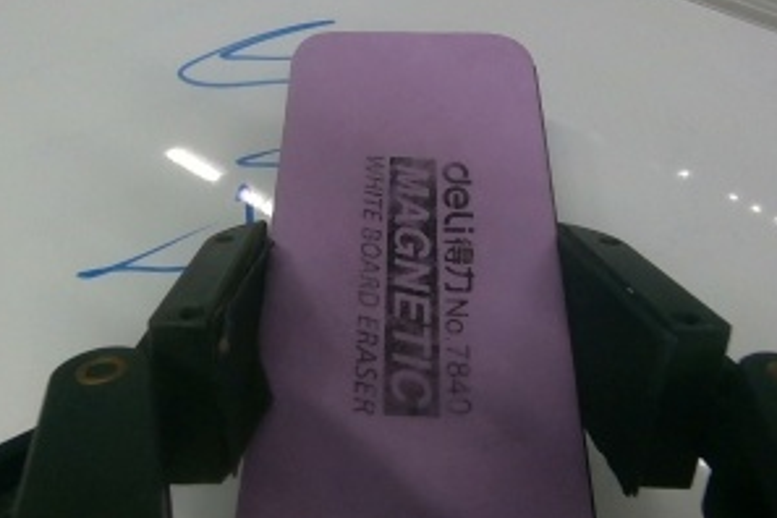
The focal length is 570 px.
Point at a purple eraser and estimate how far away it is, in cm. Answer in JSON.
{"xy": [417, 453], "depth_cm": 7.4}
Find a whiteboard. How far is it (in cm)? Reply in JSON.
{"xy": [1, 100], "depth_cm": 14.9}
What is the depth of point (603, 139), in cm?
14.3
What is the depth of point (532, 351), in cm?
7.9
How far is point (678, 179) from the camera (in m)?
0.138
